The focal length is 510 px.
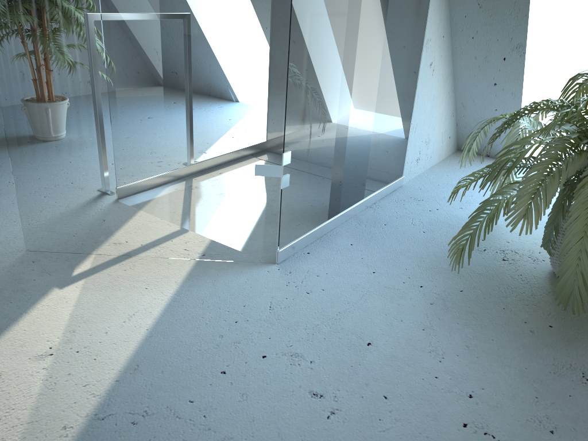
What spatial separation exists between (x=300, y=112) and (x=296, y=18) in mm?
331

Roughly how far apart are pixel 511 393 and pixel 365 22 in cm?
150

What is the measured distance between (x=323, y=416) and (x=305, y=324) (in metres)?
0.40

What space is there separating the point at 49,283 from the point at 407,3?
1956 mm

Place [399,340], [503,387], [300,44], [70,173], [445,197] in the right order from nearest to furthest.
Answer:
[503,387] → [399,340] → [300,44] → [70,173] → [445,197]

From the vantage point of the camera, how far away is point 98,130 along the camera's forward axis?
1.83 metres

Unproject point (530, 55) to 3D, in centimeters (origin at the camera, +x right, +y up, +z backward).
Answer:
(135, 94, -292)

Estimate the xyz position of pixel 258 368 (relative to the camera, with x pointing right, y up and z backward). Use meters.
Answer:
(-0.11, -0.44, -1.50)

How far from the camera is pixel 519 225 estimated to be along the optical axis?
2569 millimetres

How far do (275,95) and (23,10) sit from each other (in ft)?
2.84

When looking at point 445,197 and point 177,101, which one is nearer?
point 177,101

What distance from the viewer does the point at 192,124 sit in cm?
183

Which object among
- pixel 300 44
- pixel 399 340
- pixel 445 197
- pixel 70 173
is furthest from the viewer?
pixel 445 197

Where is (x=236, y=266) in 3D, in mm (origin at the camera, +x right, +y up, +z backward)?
(-230, -182, -2032)

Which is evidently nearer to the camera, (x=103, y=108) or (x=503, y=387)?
(x=503, y=387)

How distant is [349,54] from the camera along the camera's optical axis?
2063 mm

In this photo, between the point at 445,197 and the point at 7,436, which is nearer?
the point at 7,436

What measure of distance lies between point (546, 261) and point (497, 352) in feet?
2.57

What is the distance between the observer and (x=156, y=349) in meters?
1.55

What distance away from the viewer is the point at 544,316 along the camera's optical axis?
1.84 meters

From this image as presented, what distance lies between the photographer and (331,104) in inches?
81.0

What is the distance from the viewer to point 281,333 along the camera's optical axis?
166 centimetres

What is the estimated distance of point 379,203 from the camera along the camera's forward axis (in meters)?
2.72
